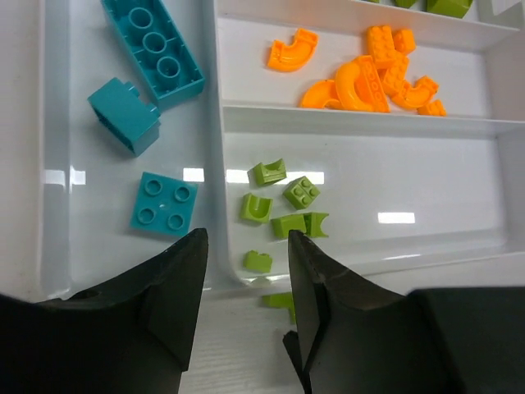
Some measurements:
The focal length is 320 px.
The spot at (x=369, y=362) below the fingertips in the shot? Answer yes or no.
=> Yes.
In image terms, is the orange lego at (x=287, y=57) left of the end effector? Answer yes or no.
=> No.
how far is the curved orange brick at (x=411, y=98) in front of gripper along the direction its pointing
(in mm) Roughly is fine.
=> 140
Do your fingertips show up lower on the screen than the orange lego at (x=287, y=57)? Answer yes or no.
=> Yes.
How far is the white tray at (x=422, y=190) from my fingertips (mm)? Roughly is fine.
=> 171
